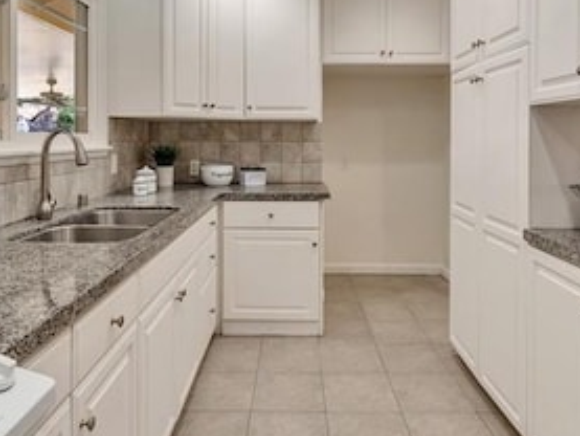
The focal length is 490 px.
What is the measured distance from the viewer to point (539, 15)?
5.48 feet

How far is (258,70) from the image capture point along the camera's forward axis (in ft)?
10.4

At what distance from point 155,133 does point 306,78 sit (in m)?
1.19

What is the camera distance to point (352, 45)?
3.51 meters

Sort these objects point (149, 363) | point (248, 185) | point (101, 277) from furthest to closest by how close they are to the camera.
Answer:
point (248, 185), point (149, 363), point (101, 277)

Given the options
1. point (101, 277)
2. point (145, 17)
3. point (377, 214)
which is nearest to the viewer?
point (101, 277)

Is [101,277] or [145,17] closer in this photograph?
[101,277]

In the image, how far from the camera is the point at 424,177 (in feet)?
14.1

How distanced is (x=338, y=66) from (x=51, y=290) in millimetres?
2999

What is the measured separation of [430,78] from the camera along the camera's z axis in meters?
4.16

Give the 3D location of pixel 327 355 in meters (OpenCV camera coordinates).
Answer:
(0.21, 0.72, 2.90)

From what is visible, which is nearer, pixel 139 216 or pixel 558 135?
pixel 558 135

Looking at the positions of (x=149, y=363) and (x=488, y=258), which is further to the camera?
(x=488, y=258)

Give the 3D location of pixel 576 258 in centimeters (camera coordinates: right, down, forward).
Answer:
(86, 10, 151)

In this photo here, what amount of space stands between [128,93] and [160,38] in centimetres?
38

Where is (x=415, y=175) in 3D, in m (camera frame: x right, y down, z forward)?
(1.10, -0.42, 4.31)

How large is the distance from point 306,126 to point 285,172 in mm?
382

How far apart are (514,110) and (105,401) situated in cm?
169

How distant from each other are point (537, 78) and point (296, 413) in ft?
5.57

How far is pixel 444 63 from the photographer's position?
3559 millimetres

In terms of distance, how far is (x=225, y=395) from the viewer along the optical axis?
8.10ft

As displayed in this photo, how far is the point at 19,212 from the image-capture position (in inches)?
77.5

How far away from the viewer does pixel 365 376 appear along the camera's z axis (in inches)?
105
